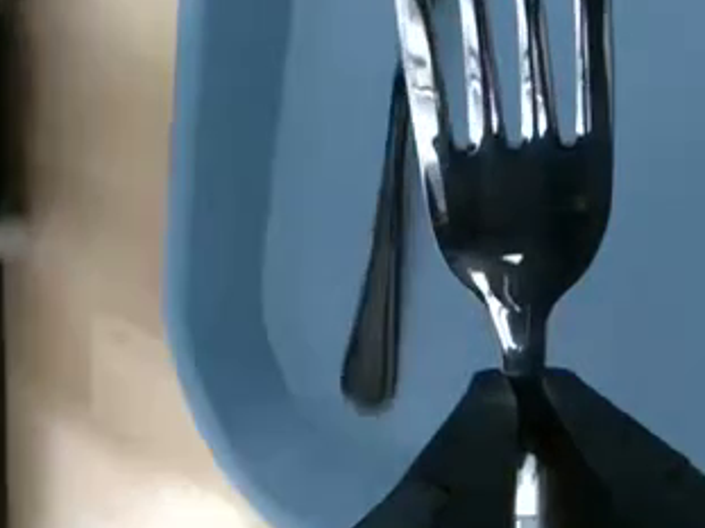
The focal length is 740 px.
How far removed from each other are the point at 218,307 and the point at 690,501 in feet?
0.570

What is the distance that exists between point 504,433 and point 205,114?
0.478 feet

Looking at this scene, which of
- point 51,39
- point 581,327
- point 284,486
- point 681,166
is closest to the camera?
point 681,166

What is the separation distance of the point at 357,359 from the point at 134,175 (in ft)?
0.325

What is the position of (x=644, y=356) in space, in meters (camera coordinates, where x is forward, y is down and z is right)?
(0.154, 0.020, 0.064)

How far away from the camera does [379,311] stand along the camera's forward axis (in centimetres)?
19.6

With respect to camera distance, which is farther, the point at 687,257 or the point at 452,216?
the point at 687,257

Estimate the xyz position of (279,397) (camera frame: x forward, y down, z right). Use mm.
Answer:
(225, 40, -21)

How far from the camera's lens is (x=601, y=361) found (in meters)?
0.160

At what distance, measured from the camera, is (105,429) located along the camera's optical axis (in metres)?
0.296

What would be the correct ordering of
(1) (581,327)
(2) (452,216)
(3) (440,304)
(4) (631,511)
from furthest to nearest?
(3) (440,304) → (1) (581,327) → (2) (452,216) → (4) (631,511)

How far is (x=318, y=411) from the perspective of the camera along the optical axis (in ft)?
0.721

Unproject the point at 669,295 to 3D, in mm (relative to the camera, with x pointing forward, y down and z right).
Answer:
(147, 7, 67)

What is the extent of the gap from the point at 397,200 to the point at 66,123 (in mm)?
136

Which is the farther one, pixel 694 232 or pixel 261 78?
pixel 261 78

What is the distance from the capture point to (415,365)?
0.195m

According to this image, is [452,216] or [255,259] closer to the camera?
[452,216]

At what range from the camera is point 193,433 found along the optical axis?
0.863ft

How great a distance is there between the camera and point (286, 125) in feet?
0.667

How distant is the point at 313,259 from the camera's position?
8.19 inches

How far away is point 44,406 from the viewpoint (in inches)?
12.58

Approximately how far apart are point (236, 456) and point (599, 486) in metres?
0.161

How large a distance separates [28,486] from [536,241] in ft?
1.023
